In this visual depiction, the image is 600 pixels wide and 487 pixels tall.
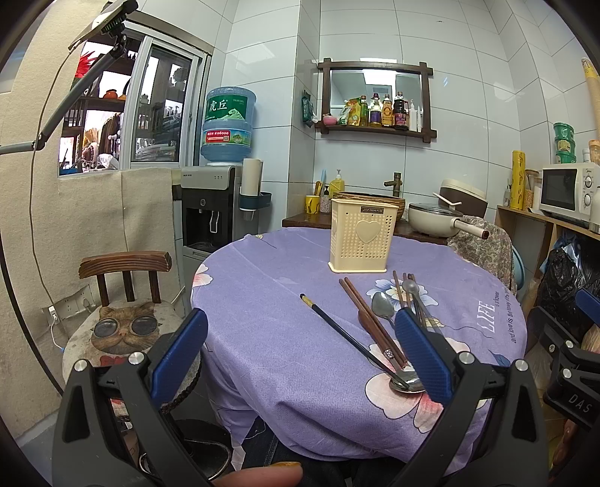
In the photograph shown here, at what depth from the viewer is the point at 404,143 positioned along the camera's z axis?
1228mm

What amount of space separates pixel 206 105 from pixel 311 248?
896 millimetres

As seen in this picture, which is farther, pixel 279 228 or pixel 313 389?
pixel 279 228

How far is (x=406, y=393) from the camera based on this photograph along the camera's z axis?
17.8cm

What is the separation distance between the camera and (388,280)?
0.462 m

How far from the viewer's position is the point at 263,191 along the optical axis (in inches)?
45.52

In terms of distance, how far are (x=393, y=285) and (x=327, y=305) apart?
0.538 ft

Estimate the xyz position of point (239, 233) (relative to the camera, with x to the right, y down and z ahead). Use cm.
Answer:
(-28.8, -4.3, 107.2)

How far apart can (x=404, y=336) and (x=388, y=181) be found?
1385mm

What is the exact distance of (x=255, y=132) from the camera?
3.682ft

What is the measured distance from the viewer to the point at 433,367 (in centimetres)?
6.8

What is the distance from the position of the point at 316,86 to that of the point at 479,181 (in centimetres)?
122.9

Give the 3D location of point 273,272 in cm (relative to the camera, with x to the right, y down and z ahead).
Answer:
(-5.4, 6.2, 46.9)

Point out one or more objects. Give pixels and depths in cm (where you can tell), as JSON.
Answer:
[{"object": "cream perforated utensil holder", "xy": [361, 235], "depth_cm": 47.4}, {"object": "table", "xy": [263, 337], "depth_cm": 27.0}, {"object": "wooden chair", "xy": [128, 318], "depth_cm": 39.0}, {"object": "water dispenser", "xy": [214, 210]}, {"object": "black chopstick", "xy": [349, 337], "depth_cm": 27.2}]

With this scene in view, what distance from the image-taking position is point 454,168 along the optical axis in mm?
1147

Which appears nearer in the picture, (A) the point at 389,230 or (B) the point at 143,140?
(A) the point at 389,230

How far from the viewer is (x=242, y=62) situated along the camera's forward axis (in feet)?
3.419

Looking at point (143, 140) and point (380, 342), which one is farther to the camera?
point (143, 140)
